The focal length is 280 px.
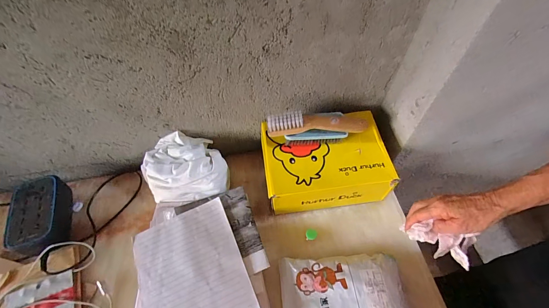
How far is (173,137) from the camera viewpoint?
0.603 metres

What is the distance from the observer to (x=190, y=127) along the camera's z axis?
1.967 ft

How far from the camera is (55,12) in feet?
1.216

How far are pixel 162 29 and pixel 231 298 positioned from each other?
0.451 meters

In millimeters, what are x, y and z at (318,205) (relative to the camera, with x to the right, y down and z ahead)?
(94, 111, 587)

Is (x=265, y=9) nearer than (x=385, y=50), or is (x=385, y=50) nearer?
(x=265, y=9)

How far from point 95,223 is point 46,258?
98 mm

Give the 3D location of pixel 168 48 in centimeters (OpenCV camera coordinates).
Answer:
(-16.9, -16.8, 44.1)

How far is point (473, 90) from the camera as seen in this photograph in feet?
1.587

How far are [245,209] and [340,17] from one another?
0.385 metres

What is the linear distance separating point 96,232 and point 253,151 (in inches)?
15.01

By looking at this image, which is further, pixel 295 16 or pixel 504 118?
pixel 504 118

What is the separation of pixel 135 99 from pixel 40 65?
0.140 metres

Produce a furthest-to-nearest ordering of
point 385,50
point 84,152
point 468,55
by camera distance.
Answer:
point 84,152 > point 385,50 > point 468,55

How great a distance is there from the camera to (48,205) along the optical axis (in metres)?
0.566

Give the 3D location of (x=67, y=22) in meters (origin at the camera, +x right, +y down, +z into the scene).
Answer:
(-0.288, -0.183, 0.385)

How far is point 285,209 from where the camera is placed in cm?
58.2

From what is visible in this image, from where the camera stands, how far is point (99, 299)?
511mm

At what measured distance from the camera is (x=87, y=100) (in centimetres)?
49.8

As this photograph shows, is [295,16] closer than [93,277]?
Yes

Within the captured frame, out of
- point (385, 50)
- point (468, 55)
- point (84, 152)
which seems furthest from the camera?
point (84, 152)

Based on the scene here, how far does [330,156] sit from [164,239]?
1.210 ft

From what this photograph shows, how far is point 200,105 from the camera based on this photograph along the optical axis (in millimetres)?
553
